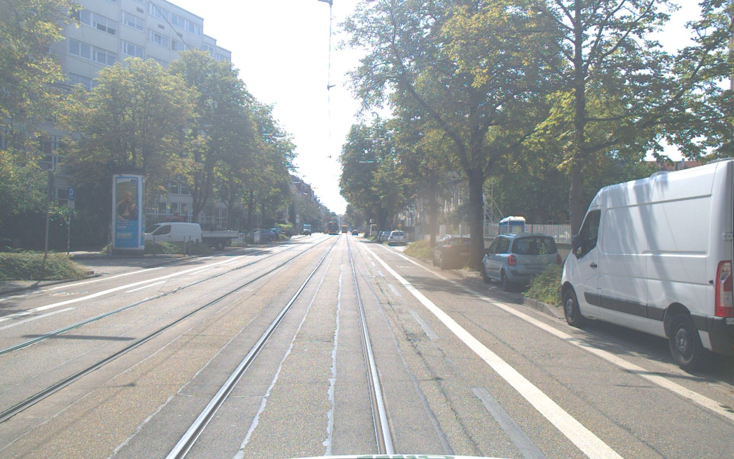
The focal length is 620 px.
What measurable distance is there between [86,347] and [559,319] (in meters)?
8.45

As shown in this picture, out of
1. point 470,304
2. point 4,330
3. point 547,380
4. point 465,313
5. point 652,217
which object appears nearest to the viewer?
point 547,380

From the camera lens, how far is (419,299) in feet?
46.8

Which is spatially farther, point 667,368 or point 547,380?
point 667,368

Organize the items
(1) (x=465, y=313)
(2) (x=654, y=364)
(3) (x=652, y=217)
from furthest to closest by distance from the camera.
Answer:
(1) (x=465, y=313), (3) (x=652, y=217), (2) (x=654, y=364)

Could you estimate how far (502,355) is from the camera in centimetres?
796

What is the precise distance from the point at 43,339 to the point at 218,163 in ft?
146

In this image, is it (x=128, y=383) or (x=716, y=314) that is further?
(x=716, y=314)

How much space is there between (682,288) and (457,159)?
69.6 ft

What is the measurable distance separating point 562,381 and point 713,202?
278cm

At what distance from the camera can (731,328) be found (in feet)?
22.5

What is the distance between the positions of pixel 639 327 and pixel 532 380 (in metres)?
3.23

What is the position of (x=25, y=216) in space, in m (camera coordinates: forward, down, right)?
(32.01, -0.45, -18.04)

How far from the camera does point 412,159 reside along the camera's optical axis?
122ft

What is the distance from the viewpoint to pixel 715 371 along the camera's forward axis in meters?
7.57

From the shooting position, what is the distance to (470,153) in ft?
91.7

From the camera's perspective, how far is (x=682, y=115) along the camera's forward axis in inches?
508

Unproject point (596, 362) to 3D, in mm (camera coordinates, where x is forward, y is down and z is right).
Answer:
(7873, 1654, 2853)

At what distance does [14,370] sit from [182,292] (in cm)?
826

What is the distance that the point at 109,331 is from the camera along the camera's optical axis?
9.17 meters

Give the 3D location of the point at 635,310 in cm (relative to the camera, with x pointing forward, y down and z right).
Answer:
(886, 115, 377)

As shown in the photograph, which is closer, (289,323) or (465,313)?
(289,323)

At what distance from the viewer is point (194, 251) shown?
3560 cm
